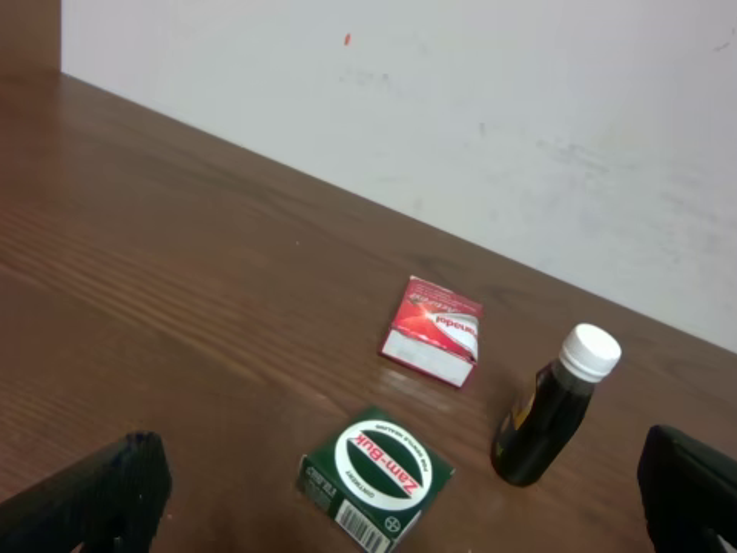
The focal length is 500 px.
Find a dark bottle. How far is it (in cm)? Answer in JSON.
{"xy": [539, 424], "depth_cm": 29.9}
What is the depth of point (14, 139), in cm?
46.4
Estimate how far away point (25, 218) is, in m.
0.377
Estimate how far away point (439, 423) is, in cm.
34.6
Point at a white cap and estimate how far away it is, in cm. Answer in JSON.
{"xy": [591, 347], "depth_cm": 27.7}
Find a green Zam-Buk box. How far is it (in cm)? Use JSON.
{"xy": [373, 476], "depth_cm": 25.7}
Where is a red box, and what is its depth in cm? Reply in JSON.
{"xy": [430, 340], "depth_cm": 36.6}
